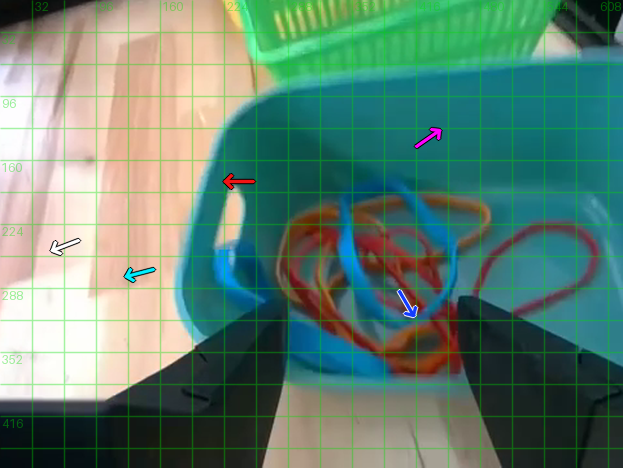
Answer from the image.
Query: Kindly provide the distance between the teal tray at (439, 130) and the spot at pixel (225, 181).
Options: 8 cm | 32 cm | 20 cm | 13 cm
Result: 8 cm
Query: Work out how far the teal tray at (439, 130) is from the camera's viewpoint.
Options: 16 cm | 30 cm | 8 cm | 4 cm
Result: 16 cm
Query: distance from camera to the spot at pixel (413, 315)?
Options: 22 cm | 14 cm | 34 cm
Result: 14 cm
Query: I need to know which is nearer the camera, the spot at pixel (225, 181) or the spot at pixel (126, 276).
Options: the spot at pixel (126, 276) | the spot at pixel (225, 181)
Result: the spot at pixel (225, 181)
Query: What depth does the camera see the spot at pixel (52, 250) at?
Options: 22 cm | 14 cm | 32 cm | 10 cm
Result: 22 cm
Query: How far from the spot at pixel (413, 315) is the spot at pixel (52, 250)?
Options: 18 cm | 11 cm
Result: 18 cm
